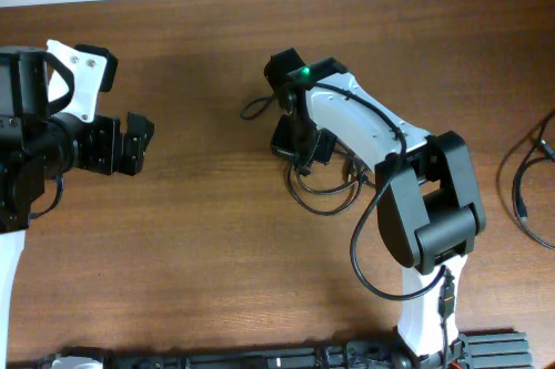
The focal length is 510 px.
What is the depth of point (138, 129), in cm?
54.4
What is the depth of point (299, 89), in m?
0.667
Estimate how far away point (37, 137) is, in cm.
45.8
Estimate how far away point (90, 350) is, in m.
0.709
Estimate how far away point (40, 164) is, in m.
0.421
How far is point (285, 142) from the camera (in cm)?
83.5
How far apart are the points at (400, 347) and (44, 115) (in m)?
0.570
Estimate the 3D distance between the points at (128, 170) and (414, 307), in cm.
38.5
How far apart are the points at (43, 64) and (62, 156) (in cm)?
9.0
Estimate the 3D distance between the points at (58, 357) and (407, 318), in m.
0.467
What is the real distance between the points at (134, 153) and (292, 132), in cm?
31.4
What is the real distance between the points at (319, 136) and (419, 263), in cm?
30.2
